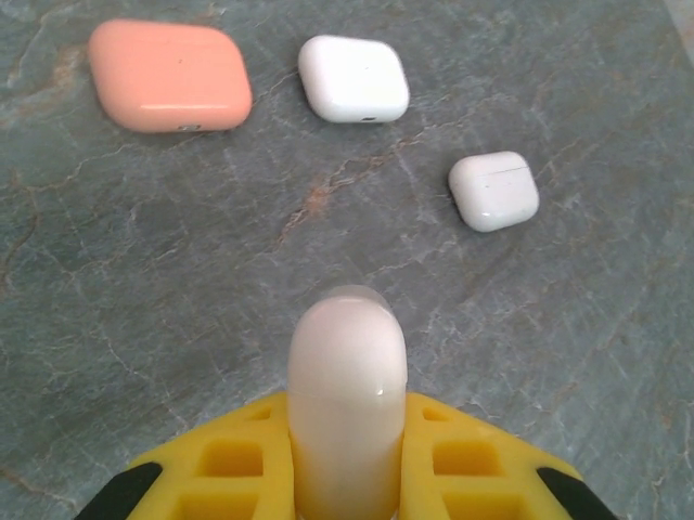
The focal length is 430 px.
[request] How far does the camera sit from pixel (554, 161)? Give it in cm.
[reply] about 31.0 centimeters
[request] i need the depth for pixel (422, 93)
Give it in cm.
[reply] about 26.1 centimeters
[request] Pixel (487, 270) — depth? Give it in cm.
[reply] about 24.7 centimeters
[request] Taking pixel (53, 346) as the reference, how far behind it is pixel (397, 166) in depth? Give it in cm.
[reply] about 9.5 centimeters
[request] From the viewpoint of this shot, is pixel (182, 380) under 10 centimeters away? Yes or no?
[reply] no
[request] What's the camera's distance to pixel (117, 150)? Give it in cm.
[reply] about 16.7 centimeters
